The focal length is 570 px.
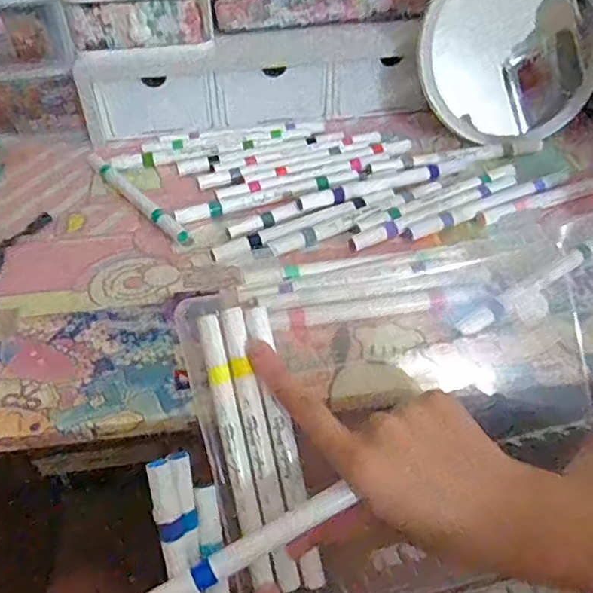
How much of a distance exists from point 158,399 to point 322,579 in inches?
5.58

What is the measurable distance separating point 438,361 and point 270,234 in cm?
15.9

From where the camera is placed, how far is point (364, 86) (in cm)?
59.3

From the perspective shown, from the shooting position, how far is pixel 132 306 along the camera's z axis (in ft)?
1.307

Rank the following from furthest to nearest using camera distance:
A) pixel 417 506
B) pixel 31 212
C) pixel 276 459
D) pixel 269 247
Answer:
pixel 31 212, pixel 269 247, pixel 276 459, pixel 417 506

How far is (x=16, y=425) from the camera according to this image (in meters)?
0.327

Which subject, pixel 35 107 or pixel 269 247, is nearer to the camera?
pixel 269 247

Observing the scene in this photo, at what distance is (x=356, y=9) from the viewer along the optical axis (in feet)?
1.881

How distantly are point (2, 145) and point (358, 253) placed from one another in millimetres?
394

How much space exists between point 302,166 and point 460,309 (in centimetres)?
20.6

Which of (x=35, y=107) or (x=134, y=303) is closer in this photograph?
(x=134, y=303)

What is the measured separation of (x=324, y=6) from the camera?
567 millimetres

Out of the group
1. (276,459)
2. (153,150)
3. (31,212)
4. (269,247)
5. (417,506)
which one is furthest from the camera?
(153,150)

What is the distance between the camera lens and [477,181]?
49.0cm

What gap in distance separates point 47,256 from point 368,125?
1.143 ft

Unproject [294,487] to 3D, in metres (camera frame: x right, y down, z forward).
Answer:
(-0.001, 0.110, 0.327)

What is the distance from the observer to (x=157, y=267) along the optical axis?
426 mm

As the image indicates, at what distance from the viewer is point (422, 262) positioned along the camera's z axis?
1.360ft

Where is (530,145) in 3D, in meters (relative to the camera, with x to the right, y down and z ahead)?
(0.217, -0.141, 0.538)

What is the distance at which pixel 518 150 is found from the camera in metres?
0.536

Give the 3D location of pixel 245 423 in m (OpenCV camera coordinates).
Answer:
(-0.030, 0.073, 0.325)

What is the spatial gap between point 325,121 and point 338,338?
0.988 ft

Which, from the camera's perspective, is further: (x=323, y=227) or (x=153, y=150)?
(x=153, y=150)
